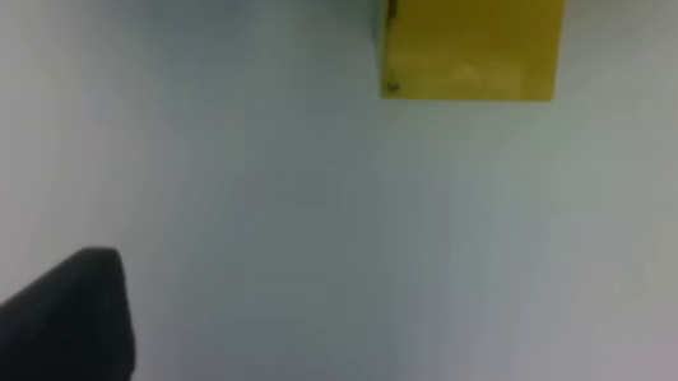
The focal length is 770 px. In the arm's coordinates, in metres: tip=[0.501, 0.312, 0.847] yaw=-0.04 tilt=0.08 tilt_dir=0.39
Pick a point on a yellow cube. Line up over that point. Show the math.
Yellow cube: at (472, 1)
Going straight down, the gripper lands at: (401, 79)
Offset right in the picture ≈ 0.014 m
Offset up in the picture ≈ 0.030 m
Picture right, in the arm's axes = (cos(yaw), sin(yaw)) = (cos(-0.04), sin(-0.04)) = (0.999, -0.040)
Picture up, in the arm's axes = (-sin(yaw), cos(yaw)) = (0.040, 0.999)
Move = offset right * picture right + offset up * picture up = 0.014 * (0.999, -0.040) + 0.030 * (0.040, 0.999) = (0.015, 0.029) m
Goal = tip + move = (0.501, 0.312) + (0.015, 0.029) = (0.516, 0.341) m
Distance to move = sqrt(0.015^2 + 0.029^2) = 0.033 m
Lined up to begin with (within 0.02 m)? 0.033 >= 0.02, so no
